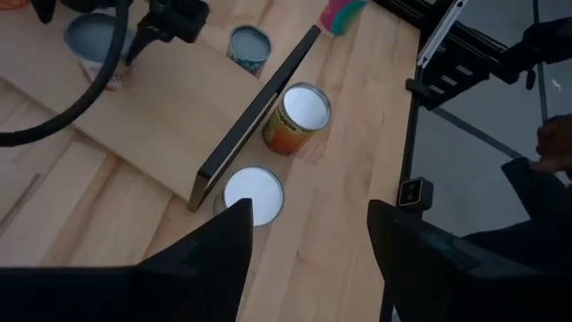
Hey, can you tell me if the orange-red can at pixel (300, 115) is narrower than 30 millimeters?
no
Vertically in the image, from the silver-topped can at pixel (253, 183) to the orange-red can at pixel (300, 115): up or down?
up
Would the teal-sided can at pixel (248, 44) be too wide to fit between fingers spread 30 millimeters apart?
yes
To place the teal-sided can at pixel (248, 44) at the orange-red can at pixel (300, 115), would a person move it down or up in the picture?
down
